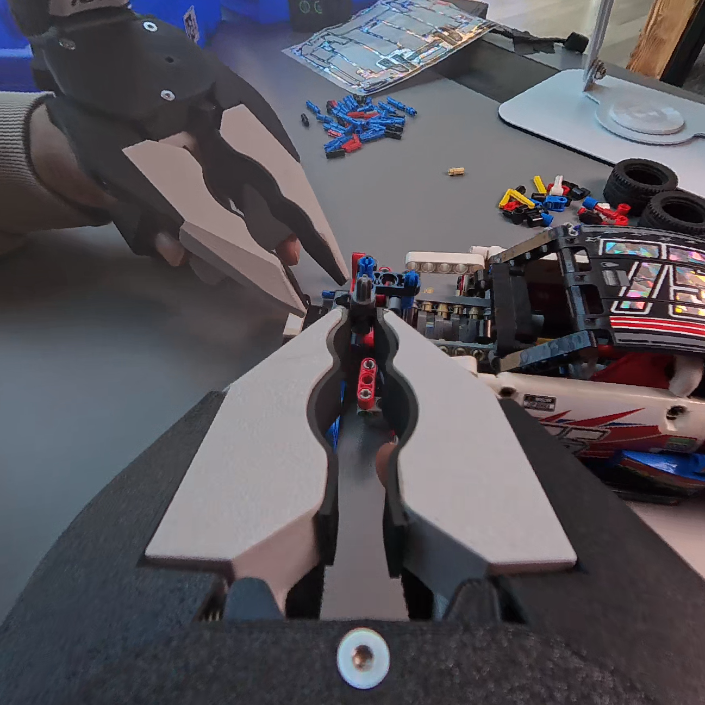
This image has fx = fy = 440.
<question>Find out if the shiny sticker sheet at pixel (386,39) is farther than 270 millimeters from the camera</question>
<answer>yes</answer>
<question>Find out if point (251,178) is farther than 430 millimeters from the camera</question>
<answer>no</answer>
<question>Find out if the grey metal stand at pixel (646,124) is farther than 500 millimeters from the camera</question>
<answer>no</answer>
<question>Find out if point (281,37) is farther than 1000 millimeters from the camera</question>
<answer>no</answer>
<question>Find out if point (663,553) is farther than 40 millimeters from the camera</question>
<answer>yes</answer>
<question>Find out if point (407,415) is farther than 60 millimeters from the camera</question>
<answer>yes</answer>
